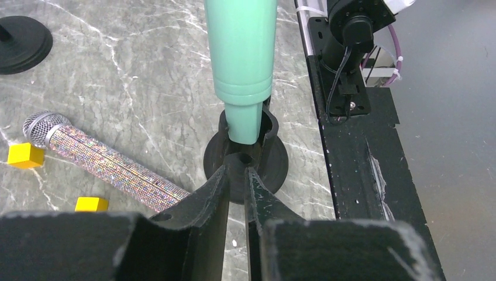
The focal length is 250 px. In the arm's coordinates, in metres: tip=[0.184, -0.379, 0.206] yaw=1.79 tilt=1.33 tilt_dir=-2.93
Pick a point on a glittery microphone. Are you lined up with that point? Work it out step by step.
Glittery microphone: pixel (50, 133)
Spot straight below the gripper: (238, 219)
Offset right in the image ≈ -0.234 m
Offset up in the image ≈ 0.090 m
Image right, in the arm's axes = (cos(yaw), sin(yaw)) = (cos(1.79), sin(1.79)) = (-0.217, 0.976)
Image up, in the arm's axes = (-sin(yaw), cos(yaw)) = (-0.976, -0.217)
Move = offset right * image right + offset up * image up = -0.234 * (-0.217, 0.976) + 0.090 * (-0.976, -0.217) = (-0.037, -0.248) m
Target = tip + move = (0.184, -0.379) + (-0.037, -0.248) = (0.147, -0.627) m
Distance to move = sqrt((-0.037)^2 + (-0.248)^2) = 0.251 m
Lined up (within 0.02 m)? 0.251 >= 0.02, so no
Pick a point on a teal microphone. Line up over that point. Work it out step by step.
Teal microphone: pixel (240, 19)
Spot straight below the gripper: (238, 219)
Offset right in the image ≈ 0.000 m
Offset up in the image ≈ 0.043 m
Image right, in the arm's axes = (cos(yaw), sin(yaw)) = (cos(1.79), sin(1.79)) = (-0.217, 0.976)
Image up, in the arm's axes = (-sin(yaw), cos(yaw)) = (-0.976, -0.217)
Move = offset right * image right + offset up * image up = 0.000 * (-0.217, 0.976) + 0.043 * (-0.976, -0.217) = (-0.042, -0.009) m
Target = tip + move = (0.184, -0.379) + (-0.042, -0.009) = (0.142, -0.388) m
Distance to move = sqrt((-0.042)^2 + (-0.009)^2) = 0.043 m
Already lined up (within 0.02 m)? 0.043 >= 0.02, so no
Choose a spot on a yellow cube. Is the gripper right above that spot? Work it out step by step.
Yellow cube: pixel (26, 155)
Spot straight below the gripper: (238, 219)
Offset right in the image ≈ -0.269 m
Offset up in the image ≈ 0.067 m
Image right, in the arm's axes = (cos(yaw), sin(yaw)) = (cos(1.79), sin(1.79)) = (-0.217, 0.976)
Image up, in the arm's axes = (-sin(yaw), cos(yaw)) = (-0.976, -0.217)
Move = offset right * image right + offset up * image up = -0.269 * (-0.217, 0.976) + 0.067 * (-0.976, -0.217) = (-0.007, -0.277) m
Target = tip + move = (0.184, -0.379) + (-0.007, -0.277) = (0.177, -0.656) m
Distance to move = sqrt((-0.007)^2 + (-0.277)^2) = 0.277 m
Lined up (within 0.02 m)? 0.277 >= 0.02, so no
